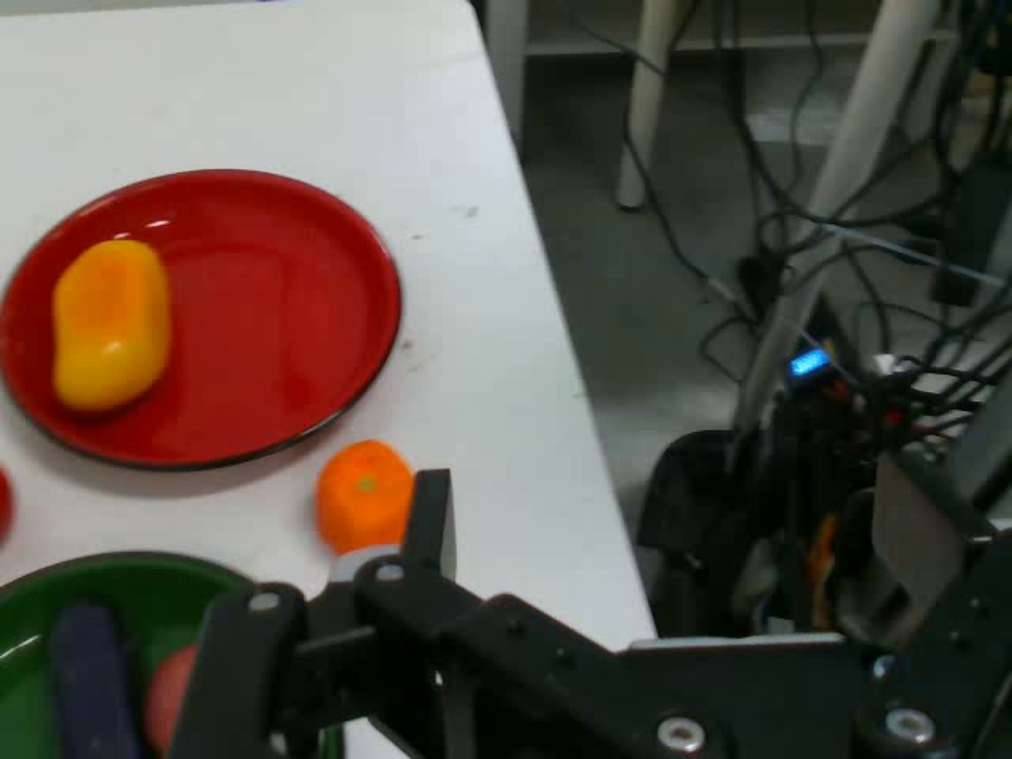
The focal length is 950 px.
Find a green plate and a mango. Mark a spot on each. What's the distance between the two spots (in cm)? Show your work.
Green plate: pixel (113, 582), depth: about 49.3 cm
Mango: pixel (113, 326), depth: about 55.8 cm
Difference in the image plane: about 13.7 cm
Depth difference = 55.8 - 49.3 = 6.5 cm
Straight-line distance = sqrt(difference in the image plane^2 + depth difference^2) = sqrt(13.7^2 + 6.5^2) = 15.2 cm
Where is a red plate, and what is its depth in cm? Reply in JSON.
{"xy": [285, 317], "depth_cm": 63.4}
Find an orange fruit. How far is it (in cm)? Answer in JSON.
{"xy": [366, 495], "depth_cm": 50.5}
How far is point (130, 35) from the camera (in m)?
0.82
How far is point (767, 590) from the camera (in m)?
0.91
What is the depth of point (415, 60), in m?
0.82
